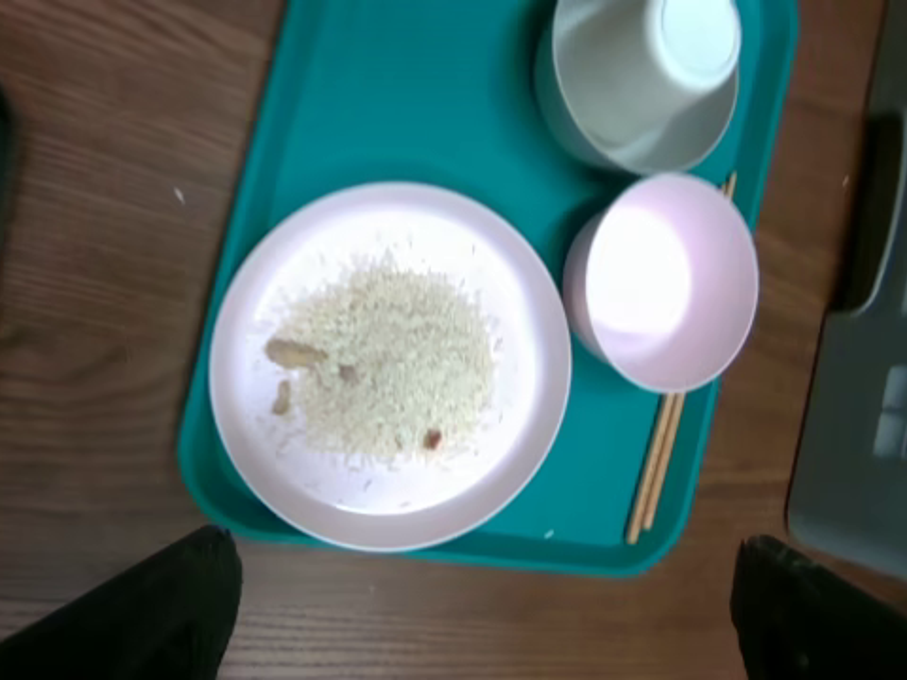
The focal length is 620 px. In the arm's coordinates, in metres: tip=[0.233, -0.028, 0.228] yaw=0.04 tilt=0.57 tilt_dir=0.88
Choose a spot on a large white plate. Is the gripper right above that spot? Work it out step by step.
Large white plate: pixel (371, 507)
Going straight down, the gripper lands at: (308, 389)
Gap right in the image ≈ 0.031 m
Gap up in the image ≈ -0.063 m
Image right, in the arm's axes = (cos(yaw), sin(yaw)) = (cos(0.04), sin(0.04)) = (0.999, 0.040)
Image up, in the arm's axes = (-sin(yaw), cos(yaw)) = (-0.040, 0.999)
Move = gap right * image right + gap up * image up = 0.031 * (0.999, 0.040) + (-0.063) * (-0.040, 0.999) = (0.033, -0.062) m
Target = tip + move = (0.233, -0.028) + (0.033, -0.062) = (0.266, -0.090) m
Distance to move = sqrt(0.033^2 + (-0.062)^2) = 0.070 m
Lined up (within 0.02 m)? 0.070 >= 0.02, so no
